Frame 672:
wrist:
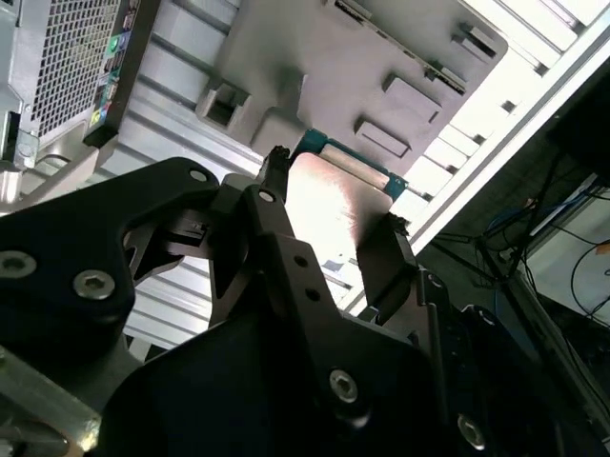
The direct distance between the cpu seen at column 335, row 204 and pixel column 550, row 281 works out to sixty-two inches.
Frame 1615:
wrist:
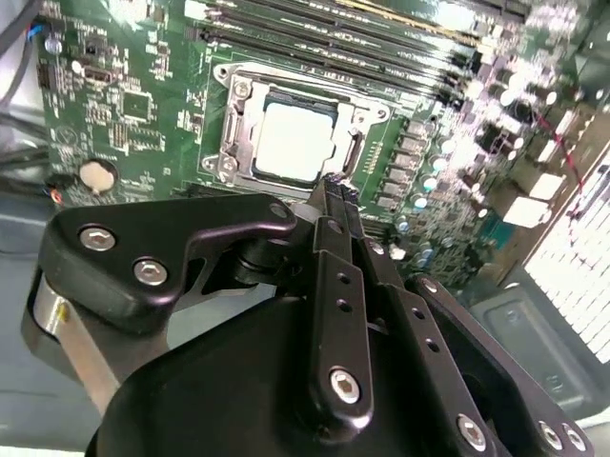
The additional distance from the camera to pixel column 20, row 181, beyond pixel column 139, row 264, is seven inches.
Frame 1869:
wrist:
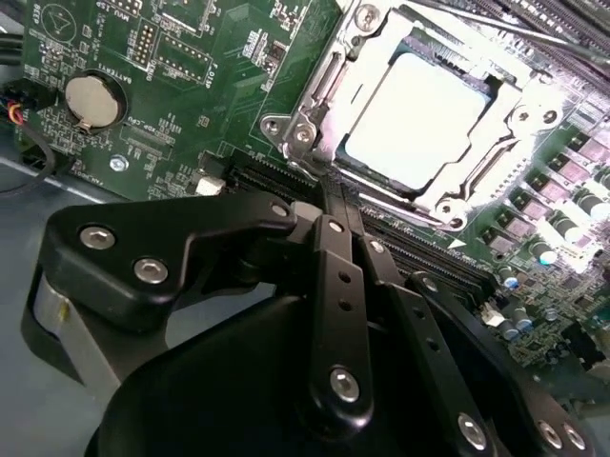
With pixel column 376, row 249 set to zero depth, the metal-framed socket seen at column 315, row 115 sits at one inch.
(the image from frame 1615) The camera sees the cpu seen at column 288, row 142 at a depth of nine inches.
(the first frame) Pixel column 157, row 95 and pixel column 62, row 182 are five inches apart.
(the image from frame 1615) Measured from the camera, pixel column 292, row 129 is nine inches away.
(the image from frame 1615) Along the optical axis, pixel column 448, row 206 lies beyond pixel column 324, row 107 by two inches.
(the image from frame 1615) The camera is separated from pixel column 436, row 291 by five inches.
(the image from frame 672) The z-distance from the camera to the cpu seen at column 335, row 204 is six inches.
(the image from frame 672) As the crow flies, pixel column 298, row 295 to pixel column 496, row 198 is fifty-eight inches.
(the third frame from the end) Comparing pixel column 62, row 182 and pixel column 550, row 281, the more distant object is pixel column 550, row 281.
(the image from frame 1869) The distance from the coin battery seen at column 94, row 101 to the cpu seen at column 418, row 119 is five inches.
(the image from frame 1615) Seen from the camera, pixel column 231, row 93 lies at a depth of eight inches.
